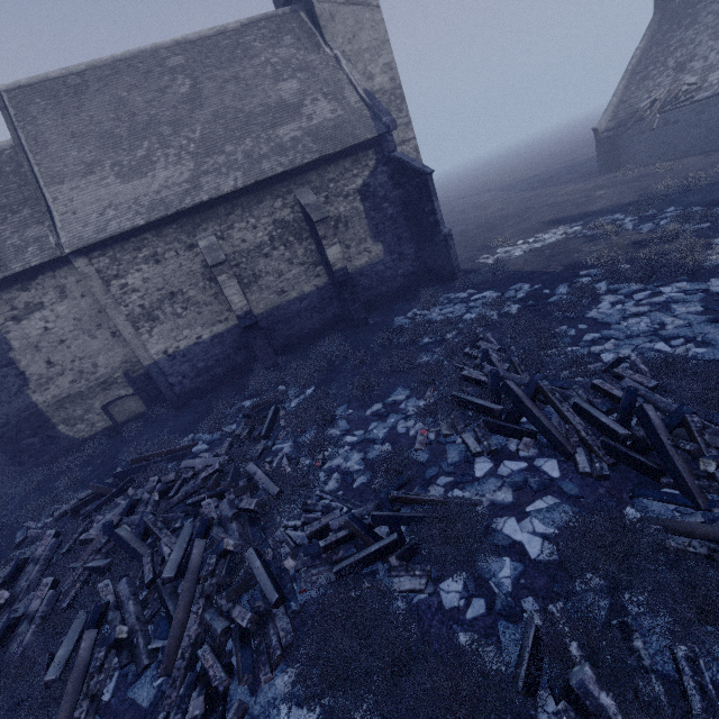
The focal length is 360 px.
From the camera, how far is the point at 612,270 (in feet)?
36.8

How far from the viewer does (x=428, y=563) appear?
519 centimetres

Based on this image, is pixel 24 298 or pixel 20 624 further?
pixel 24 298

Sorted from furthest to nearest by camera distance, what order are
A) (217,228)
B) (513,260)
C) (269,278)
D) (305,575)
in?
(513,260) > (269,278) > (217,228) > (305,575)

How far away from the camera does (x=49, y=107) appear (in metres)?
13.6

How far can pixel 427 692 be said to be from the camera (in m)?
3.78

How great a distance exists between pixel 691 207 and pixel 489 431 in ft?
46.6

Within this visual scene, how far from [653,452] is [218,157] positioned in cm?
1601

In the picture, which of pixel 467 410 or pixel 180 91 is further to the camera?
pixel 180 91

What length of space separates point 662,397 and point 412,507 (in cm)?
449

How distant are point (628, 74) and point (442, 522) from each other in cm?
3384

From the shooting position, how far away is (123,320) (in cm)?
1368

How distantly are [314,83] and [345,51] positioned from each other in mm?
2514

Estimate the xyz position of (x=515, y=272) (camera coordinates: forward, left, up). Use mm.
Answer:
(14883, -6441, 3604)

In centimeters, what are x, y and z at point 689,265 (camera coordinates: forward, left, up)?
(957, -878, 250)

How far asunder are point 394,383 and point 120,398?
1232 centimetres

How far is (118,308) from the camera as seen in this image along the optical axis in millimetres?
13523

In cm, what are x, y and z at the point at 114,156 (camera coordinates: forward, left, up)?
(1351, 922, 762)

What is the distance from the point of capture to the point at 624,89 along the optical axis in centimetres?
2472

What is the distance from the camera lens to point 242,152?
14.1 m

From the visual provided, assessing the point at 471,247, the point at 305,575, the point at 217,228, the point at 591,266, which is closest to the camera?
the point at 305,575

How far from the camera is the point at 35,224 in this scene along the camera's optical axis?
42.6ft

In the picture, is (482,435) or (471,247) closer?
(482,435)
